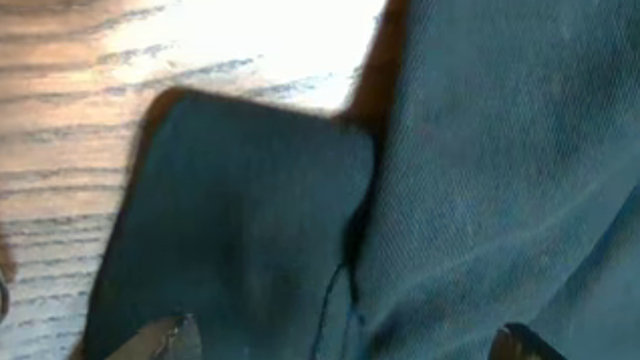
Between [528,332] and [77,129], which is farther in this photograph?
[77,129]

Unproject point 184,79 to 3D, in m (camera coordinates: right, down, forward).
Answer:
(-0.031, -0.023, 0.148)

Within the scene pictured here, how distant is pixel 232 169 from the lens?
0.507 feet

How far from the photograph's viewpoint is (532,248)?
0.554 feet

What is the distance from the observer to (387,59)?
0.16 meters

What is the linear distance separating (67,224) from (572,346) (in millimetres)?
140

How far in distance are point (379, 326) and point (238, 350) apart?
0.117 feet

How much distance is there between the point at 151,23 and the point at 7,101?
35mm

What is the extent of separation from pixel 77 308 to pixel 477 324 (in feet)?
0.33

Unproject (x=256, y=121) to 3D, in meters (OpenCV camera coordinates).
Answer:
(-0.015, -0.014, 0.153)

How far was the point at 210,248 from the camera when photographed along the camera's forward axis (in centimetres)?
16.0

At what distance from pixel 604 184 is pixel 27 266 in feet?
0.47

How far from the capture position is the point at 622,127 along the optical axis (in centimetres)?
15.9

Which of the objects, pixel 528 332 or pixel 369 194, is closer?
pixel 528 332

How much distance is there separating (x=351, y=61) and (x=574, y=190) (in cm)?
6.5

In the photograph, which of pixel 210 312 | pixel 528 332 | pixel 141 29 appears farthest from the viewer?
pixel 210 312

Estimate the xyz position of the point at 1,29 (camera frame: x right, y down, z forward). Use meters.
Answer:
(-0.066, -0.032, 0.136)

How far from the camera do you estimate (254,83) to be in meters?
0.15

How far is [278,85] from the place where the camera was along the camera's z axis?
15.3 centimetres

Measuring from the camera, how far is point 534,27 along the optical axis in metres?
0.16

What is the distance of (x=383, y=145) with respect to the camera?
15.8 cm

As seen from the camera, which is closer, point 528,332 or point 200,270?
point 528,332

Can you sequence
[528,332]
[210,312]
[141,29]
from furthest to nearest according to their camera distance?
[210,312] → [141,29] → [528,332]
